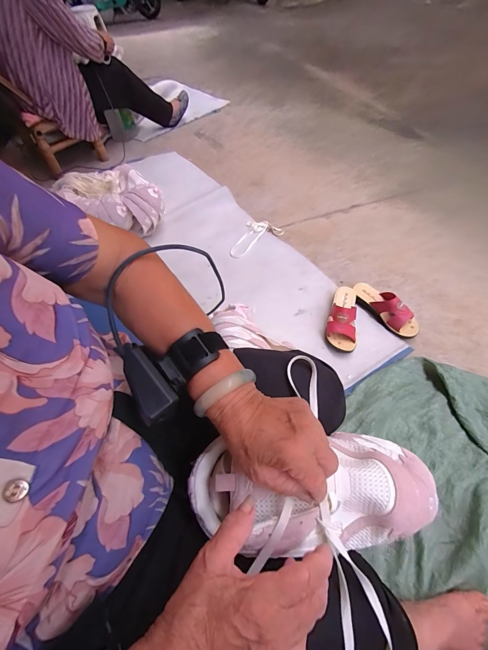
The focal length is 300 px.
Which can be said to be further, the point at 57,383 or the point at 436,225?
the point at 436,225

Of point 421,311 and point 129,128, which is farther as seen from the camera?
point 129,128

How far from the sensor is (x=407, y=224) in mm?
1222

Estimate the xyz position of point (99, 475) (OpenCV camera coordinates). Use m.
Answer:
(-0.128, 0.134, 0.269)

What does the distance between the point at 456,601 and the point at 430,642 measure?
10.8 centimetres

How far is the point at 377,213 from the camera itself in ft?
4.125

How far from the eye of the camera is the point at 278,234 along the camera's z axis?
3.937 ft

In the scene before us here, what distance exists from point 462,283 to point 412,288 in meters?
0.173

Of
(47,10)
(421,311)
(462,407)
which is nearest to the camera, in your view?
(462,407)

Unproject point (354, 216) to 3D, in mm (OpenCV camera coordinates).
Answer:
(452, -444, 1239)

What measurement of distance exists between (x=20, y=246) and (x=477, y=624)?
85.2 centimetres

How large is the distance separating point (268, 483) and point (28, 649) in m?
0.213

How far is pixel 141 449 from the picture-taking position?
1.014ft

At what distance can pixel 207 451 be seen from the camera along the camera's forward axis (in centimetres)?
33.0

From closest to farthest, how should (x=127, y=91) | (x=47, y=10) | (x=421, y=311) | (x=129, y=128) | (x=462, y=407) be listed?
(x=462, y=407) < (x=421, y=311) < (x=47, y=10) < (x=127, y=91) < (x=129, y=128)

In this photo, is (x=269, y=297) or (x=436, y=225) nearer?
(x=269, y=297)

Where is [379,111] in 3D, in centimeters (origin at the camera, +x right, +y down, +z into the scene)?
(85.4, -135.2, 191.4)

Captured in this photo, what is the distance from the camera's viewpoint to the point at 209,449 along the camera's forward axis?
33.2 cm

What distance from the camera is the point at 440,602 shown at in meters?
0.520

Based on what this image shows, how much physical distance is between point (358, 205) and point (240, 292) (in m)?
0.673

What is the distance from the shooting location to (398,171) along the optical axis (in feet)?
4.750

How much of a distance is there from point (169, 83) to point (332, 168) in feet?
5.019

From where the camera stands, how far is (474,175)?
149.2cm
